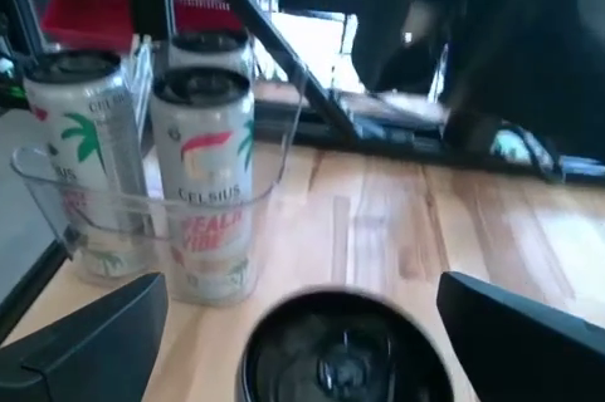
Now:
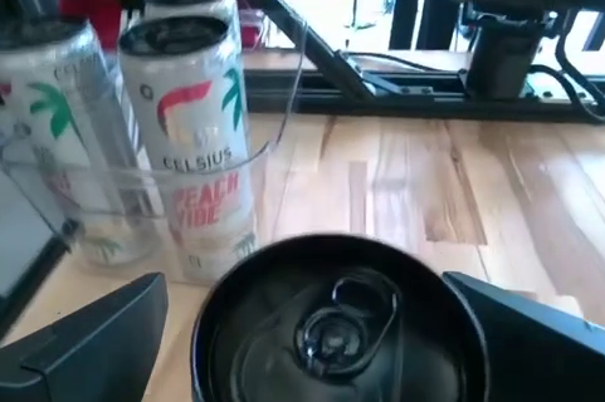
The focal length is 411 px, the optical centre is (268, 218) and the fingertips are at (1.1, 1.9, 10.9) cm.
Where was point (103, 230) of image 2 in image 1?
[108, 245]
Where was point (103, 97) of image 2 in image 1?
[126, 128]
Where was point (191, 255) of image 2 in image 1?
[190, 275]
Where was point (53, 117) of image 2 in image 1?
[81, 144]
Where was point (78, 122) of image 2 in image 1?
[103, 150]
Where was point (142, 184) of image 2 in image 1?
[150, 208]
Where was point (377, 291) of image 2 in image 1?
[376, 339]
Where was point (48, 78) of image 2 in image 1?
[83, 110]
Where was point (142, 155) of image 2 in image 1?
[158, 184]
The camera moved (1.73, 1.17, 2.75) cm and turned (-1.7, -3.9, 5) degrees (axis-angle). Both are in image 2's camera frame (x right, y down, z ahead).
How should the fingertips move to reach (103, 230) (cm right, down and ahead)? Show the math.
Match in image 1: (108, 245)
Lens distortion: small
Corrected for the turn = (108, 245) rotated by (1.7, 3.9, -5) degrees = (142, 245)
Parallax in x = 142 - 103 = 39 px
Pixels from centre = 142 - 268 = -126 px
Depth = (focal length * move right - pixels from centre * move ahead) / parallax = (411 * 1.73 - (-126) * 2.75) / 39 = (711.03 - (-346.5)) / 39 = 1057.53 / 39 = 27.1 cm
Right of the camera = (x - centre x) * depth / focal length = (103 - 268) * 27.1 / 411 = -10.9 cm
Down from the camera = (y - centre y) * depth / focal length = (230 - 218) * 27.1 / 411 = 0.8 cm
From the fingertips = (right, down, depth) - fingertips = (-10.9, 0.8, 27.1) - (1.1, 1.9, 10.9) = (-12.0, -1.1, 16.2) cm
Between the fingers? no
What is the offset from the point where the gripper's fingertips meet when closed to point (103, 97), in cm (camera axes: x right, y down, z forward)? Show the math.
Match in image 1: (126, 128)
Lens distortion: small
Corrected for the turn = (126, 128) rotated by (1.7, 3.9, -5) degrees = (148, 129)
Parallax in x = 148 - 103 = 45 px
Pixels from centre = 148 - 268 = -120 px
Depth = (focal length * move right - pixels from centre * move ahead) / parallax = (411 * 1.73 - (-120) * 2.75) / 45 = (711.03 - (-330)) / 45 = 1041.03 / 45 = 23.1 cm
Right of the camera ~ -9.4 cm
Down from the camera ~ -6.9 cm
From the fingertips = (right, down, depth) - fingertips = (-9.4, -6.9, 23.1) - (1.1, 1.9, 10.9) = (-10.5, -8.8, 12.2) cm
Between the fingers? no
